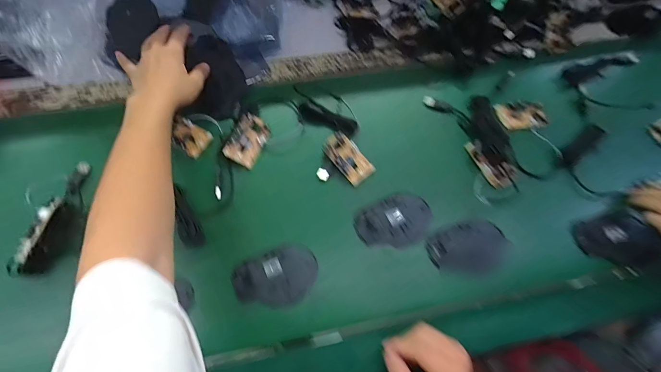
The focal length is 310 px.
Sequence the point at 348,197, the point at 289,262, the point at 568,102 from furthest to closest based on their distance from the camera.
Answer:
the point at 568,102 → the point at 348,197 → the point at 289,262

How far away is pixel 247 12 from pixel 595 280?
705 mm

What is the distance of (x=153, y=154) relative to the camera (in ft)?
1.100

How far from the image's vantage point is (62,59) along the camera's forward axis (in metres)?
0.495

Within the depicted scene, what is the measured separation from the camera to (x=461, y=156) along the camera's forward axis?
0.512 meters

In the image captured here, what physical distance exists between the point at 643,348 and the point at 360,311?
21.22 inches

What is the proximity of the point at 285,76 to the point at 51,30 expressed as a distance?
340 millimetres

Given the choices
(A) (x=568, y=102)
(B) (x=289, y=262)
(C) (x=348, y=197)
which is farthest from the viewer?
(A) (x=568, y=102)

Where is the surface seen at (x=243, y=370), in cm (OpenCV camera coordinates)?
(-10.1, 21.5, 35.9)

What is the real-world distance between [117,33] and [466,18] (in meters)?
0.638

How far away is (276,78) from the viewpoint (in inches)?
21.80

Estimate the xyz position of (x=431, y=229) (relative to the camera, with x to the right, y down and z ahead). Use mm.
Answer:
(145, 62, 443)

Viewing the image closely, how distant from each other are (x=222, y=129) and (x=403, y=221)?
0.319m

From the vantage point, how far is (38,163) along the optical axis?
525mm

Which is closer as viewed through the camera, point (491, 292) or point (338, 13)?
point (491, 292)

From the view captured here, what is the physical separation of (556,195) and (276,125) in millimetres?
450

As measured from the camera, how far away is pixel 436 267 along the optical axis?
1.392 ft

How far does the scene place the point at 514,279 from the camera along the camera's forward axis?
0.435 metres

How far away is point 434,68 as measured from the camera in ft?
1.823

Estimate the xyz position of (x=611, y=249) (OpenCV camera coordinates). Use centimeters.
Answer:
(41.0, 9.2, 44.9)

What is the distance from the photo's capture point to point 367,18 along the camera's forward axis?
611mm

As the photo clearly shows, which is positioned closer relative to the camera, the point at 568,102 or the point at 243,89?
the point at 243,89

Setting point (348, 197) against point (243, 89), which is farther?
point (243, 89)
